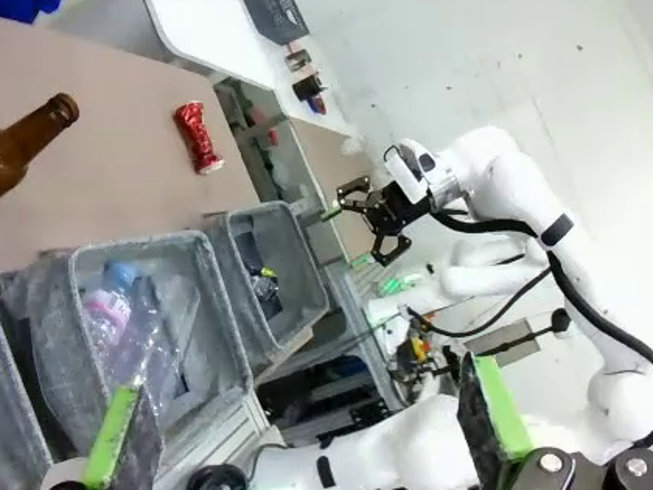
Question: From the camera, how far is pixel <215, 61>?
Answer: 50.2 inches

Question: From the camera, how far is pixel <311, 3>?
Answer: 124.3 inches

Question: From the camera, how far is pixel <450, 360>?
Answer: 99.2 inches

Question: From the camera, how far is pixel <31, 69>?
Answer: 25.3 inches

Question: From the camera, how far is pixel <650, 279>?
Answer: 124.5 inches

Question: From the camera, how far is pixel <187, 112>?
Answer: 37.2 inches

